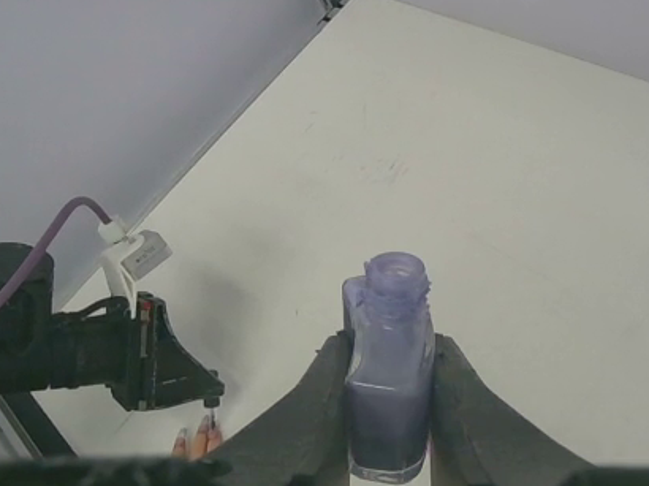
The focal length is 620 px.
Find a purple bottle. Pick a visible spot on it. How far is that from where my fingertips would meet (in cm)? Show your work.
Where the fingertips would meet: at (393, 348), depth ~ 14.9 cm
Purple bottle: at (388, 385), depth ~ 11.8 cm
Forward = object depth - fingertip depth = 11.8 - 14.9 = -3.1 cm
Right of the fingertips ~ -0.1 cm
Down from the fingertips ~ 0.3 cm
Straight-line distance = sqrt(forward**2 + right**2 + down**2) = sqrt((-3.1)**2 + (-0.1)**2 + 0.3**2) = 3.1 cm
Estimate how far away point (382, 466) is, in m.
0.127
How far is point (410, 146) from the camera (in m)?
0.735
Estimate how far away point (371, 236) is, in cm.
69.2
